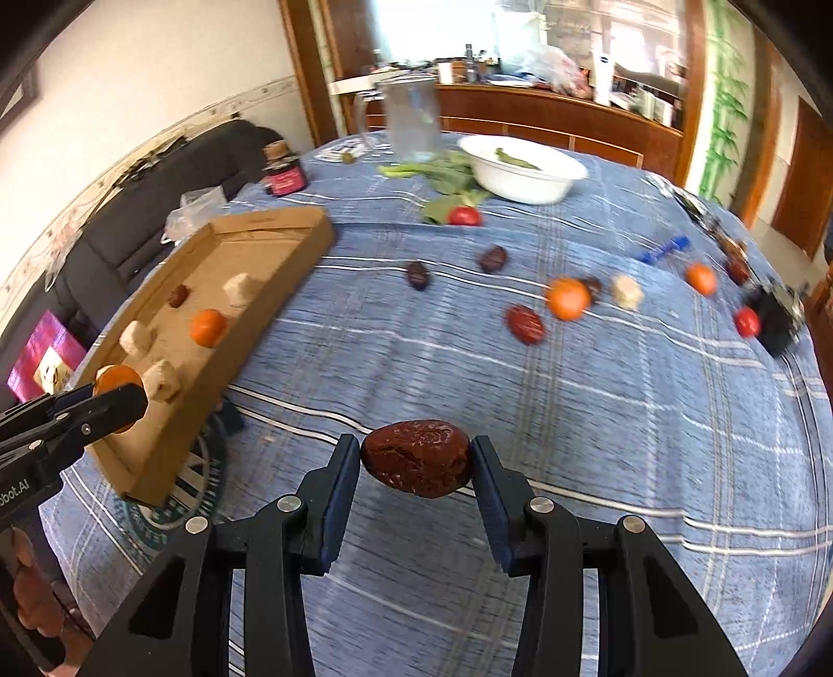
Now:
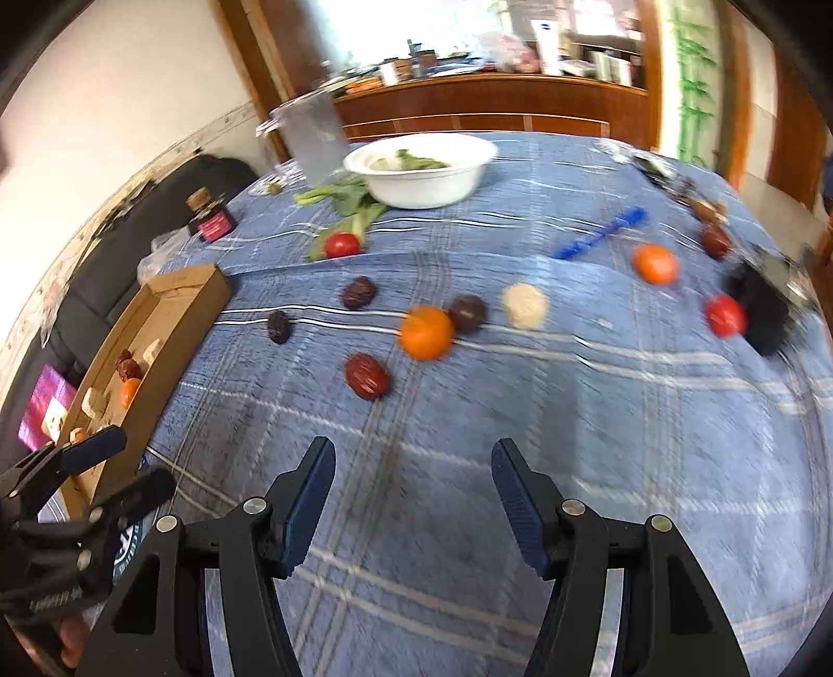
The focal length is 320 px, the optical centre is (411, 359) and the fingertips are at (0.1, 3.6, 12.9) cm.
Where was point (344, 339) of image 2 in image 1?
[487, 294]
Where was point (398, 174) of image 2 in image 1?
[511, 167]
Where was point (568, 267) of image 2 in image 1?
[650, 270]
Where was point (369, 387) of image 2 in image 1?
[534, 333]
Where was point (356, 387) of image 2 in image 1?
[518, 332]
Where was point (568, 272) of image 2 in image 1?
[650, 273]
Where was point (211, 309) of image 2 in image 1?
[316, 251]
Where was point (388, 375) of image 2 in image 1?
[544, 325]
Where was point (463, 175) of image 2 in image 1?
[564, 183]
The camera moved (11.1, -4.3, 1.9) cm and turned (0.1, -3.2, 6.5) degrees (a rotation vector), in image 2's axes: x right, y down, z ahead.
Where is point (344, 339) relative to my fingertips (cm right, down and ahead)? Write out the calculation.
Match in image 1: (487, 294)
Lens distortion: small
With the camera's turn undone = (487, 294) rotated by (-0.1, 3.2, -6.5) degrees = (498, 284)
Shift in x = 498 − 344 = 154 px
Pixels from centre = 498 − 411 = 87 px
Depth = (focal length × move right − pixels from centre × move ahead) / shift = (320 × 11.1 − 87 × 1.9) / 154 = (3552 − 165.3) / 154 = 3386.7 / 154 = 22.0 cm
Right of the camera = (x − centre x) × depth / focal length = (344 − 411) × 22.0 / 320 = -4.6 cm
Down from the camera = (y − centre y) × depth / focal length = (339 − 359) × 22.0 / 320 = -1.4 cm
Offset = (right, down, depth) − fingertips = (-4.6, -1.4, 22.0) − (0.1, 3.6, 12.9) = (-4.7, -5.0, 9.1) cm
Is that point where the fingertips would close? no
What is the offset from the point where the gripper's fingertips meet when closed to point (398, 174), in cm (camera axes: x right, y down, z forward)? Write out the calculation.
Match in image 1: (511, 167)
Lens distortion: too large to triangulate
Estimated depth ≈ 24.0 cm
Right of the camera ≈ -1.2 cm
Down from the camera ≈ -15.7 cm
Offset = (right, down, depth) − fingertips = (-1.2, -15.7, 24.0) − (0.1, 3.6, 12.9) = (-1.3, -19.3, 11.1) cm
Is that point where the fingertips would close? no
